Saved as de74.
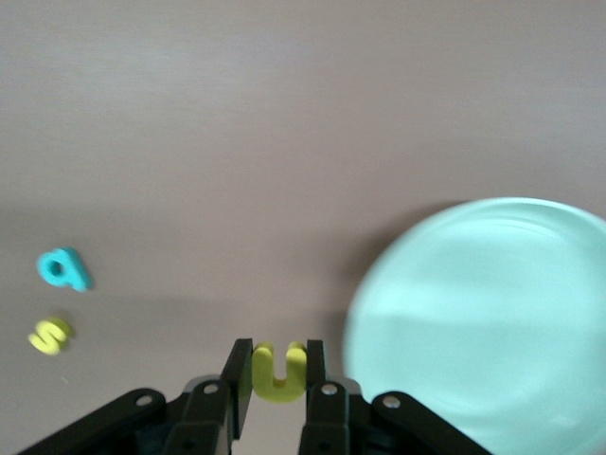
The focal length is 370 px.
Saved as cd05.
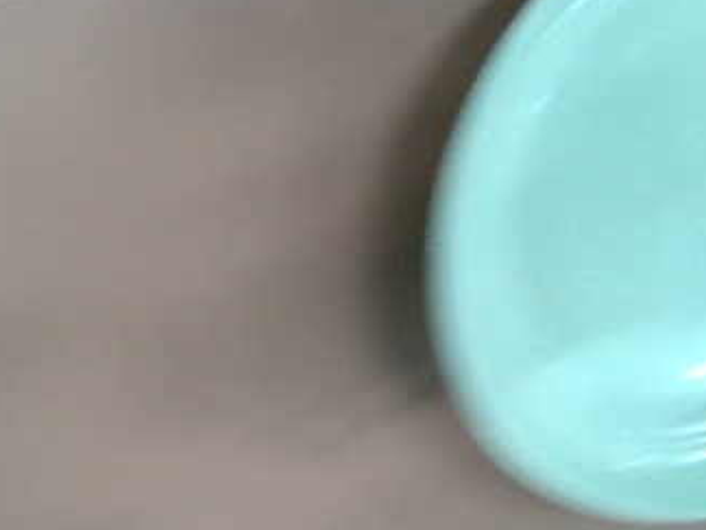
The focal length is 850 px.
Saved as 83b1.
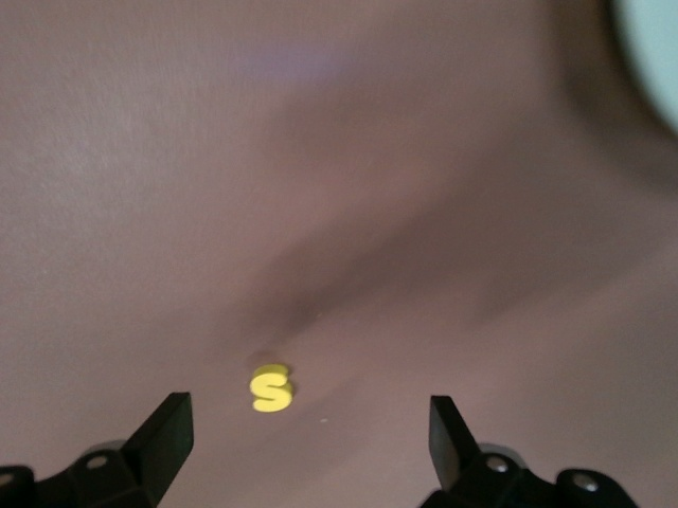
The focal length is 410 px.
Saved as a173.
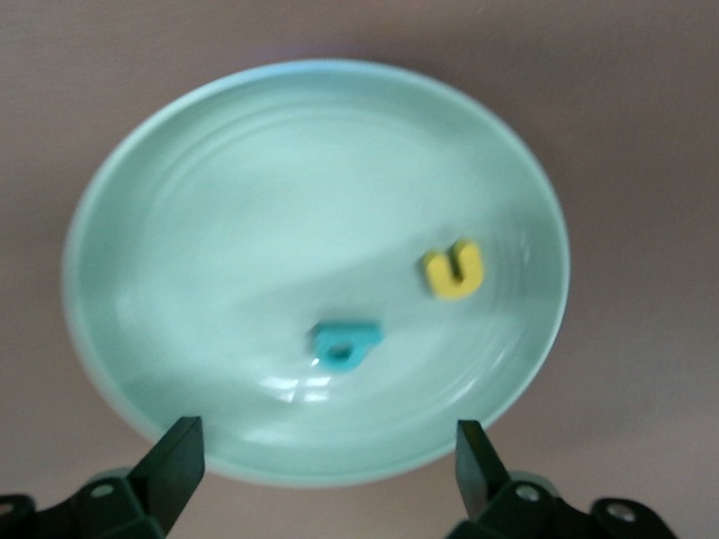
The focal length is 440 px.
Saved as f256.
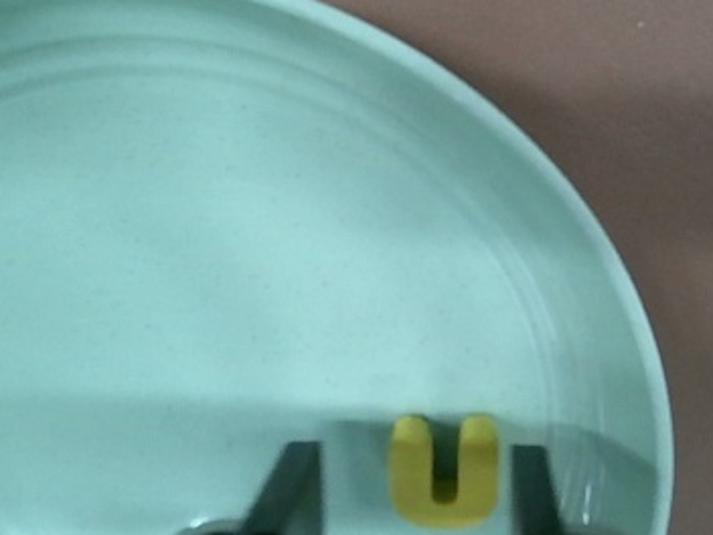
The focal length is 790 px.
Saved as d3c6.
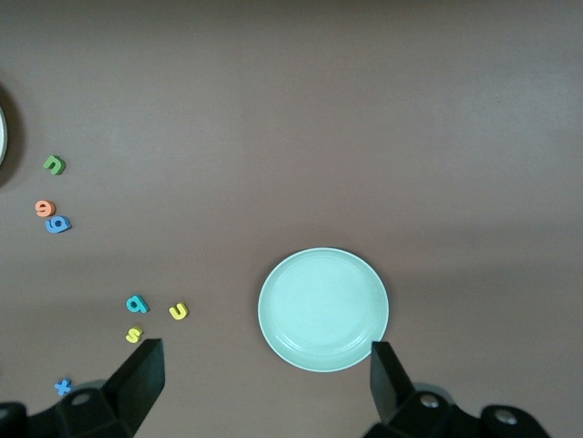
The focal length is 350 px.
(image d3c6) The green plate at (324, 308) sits 55.6 centimeters from the camera.
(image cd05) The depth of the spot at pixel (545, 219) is 25.5 centimeters.
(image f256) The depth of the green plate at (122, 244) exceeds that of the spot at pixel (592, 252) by 3.2 centimeters.
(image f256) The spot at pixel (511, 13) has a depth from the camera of 14.2 centimeters.
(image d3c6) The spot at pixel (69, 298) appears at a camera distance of 57.6 centimeters.
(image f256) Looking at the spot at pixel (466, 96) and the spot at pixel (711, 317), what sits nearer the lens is the spot at pixel (466, 96).
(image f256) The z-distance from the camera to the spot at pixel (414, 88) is 13.1 centimeters.
